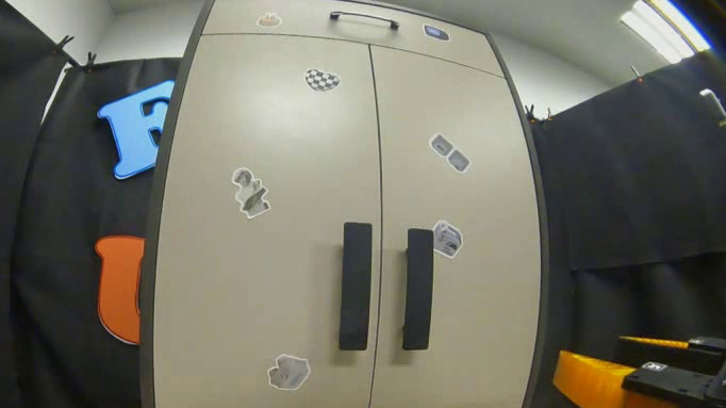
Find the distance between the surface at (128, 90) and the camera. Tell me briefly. The range from the camera to the surface at (128, 90) is 74.8 cm.
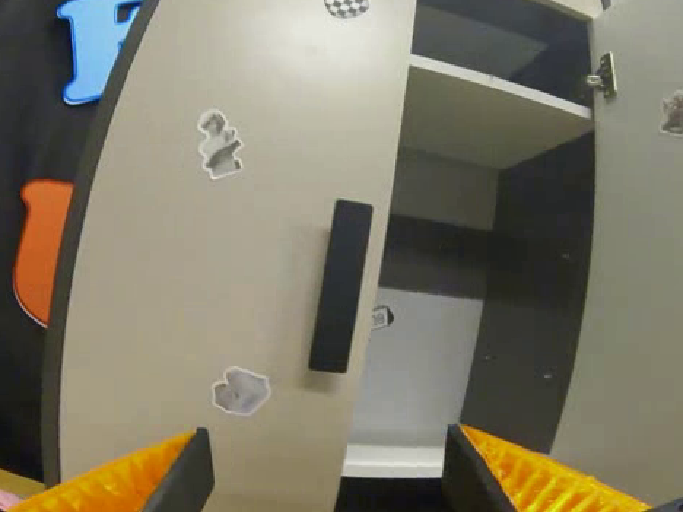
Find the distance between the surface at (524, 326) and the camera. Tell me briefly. The range from the camera to the surface at (524, 326) is 54.8 cm.
